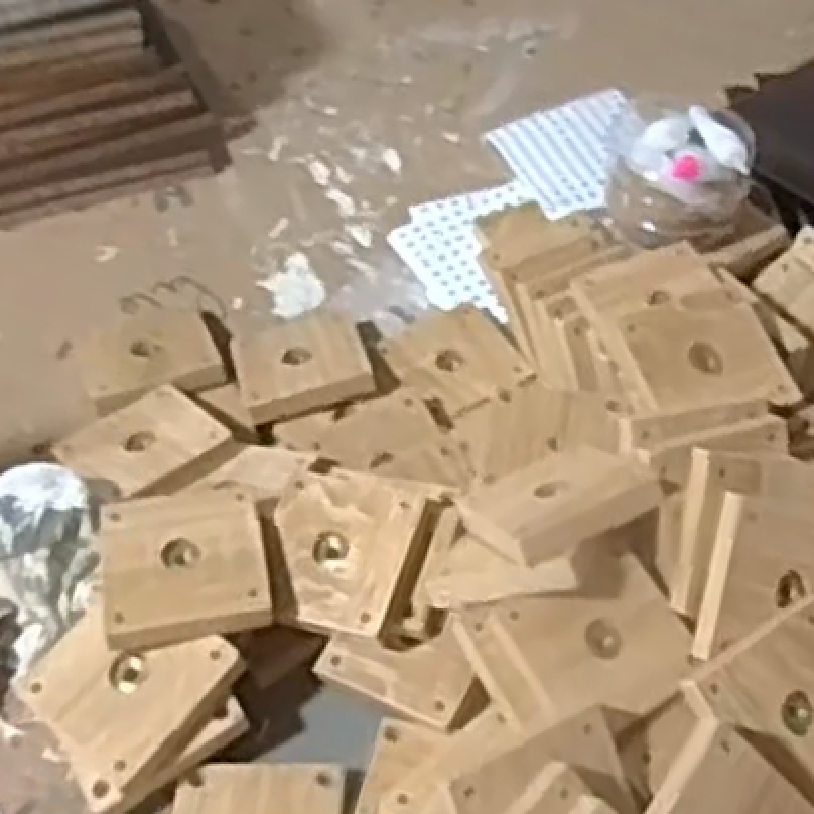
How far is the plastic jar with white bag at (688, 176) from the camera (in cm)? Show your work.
Opposite edges: (608, 176), (753, 176)
Real size ≈ 9.7 cm
Size in pixels = 753 − 608 = 145 px
Focal length ≈ 1310 px
Distance = focal length × real size ÷ size in pixels = 1310 × 9.7 ÷ 145 = 87.6 cm
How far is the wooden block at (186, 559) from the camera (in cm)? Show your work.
Opposite edges: (98, 583), (268, 555)
Real size ≈ 9.1 cm
Size in pixels = √((268 − 98)² + (583 − 555)²) = 172 px
Distance = focal length × real size ÷ size in pixels = 1310 × 9.1 ÷ 172 = 69.3 cm
